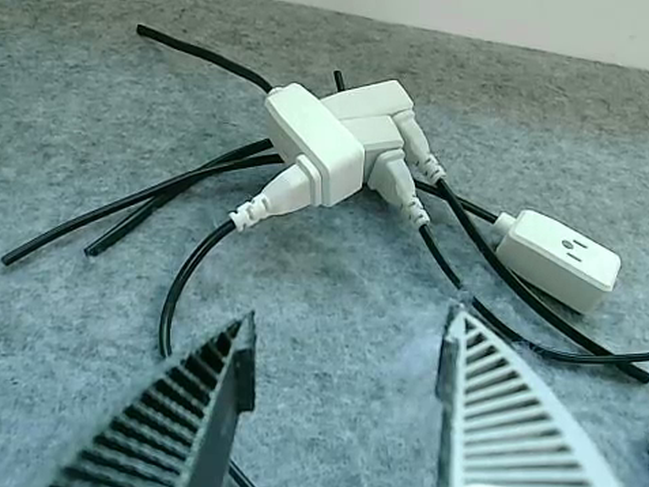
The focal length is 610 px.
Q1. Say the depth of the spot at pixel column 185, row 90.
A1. roughly 32.0 centimeters

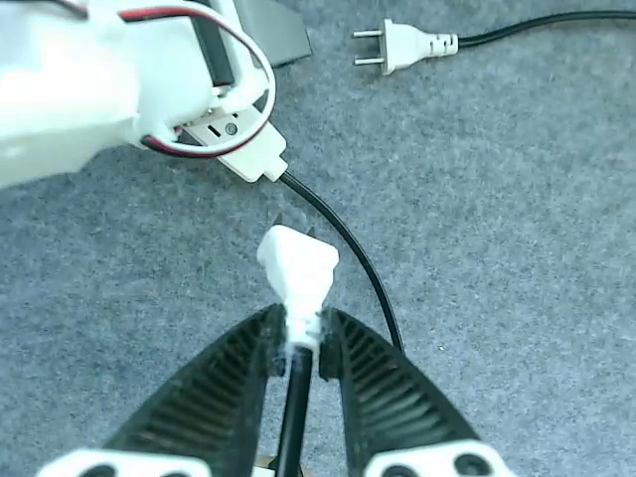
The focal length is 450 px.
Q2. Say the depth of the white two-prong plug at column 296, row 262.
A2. roughly 14.3 centimeters

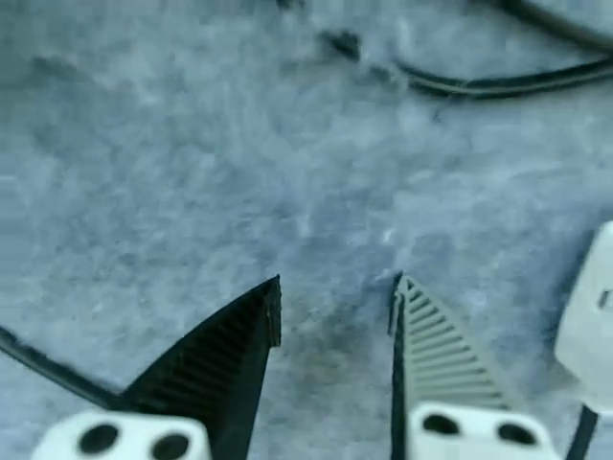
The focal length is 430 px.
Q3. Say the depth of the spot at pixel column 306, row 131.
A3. roughly 9.9 centimeters

